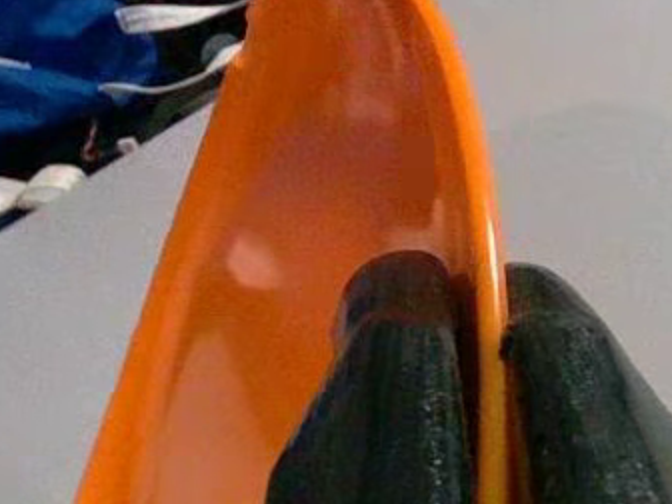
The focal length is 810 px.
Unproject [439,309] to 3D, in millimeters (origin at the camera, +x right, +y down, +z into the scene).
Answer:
(10, 6, 78)

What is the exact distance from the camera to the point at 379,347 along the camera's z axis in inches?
2.79

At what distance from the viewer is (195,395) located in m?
0.23

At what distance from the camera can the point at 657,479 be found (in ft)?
0.20

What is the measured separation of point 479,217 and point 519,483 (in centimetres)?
2.8

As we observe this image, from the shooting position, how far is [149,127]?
625 millimetres

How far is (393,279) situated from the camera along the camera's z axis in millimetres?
82

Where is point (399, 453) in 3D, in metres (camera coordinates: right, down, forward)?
(0.005, 0.015, 0.062)

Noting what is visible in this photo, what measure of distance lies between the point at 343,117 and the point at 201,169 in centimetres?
7.7

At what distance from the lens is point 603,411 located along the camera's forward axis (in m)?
0.07

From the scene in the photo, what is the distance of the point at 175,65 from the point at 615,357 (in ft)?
2.16

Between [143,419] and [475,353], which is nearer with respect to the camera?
[475,353]

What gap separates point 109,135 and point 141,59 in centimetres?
10.0

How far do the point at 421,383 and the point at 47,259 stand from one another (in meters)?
0.44

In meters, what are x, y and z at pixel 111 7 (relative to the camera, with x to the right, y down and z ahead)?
(-0.188, -0.206, 0.687)

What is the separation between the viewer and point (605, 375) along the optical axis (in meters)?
0.07

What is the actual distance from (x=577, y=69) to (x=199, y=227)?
206mm

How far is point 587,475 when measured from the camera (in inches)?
2.40

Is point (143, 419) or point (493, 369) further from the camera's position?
point (143, 419)

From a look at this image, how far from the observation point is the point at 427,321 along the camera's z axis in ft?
0.24
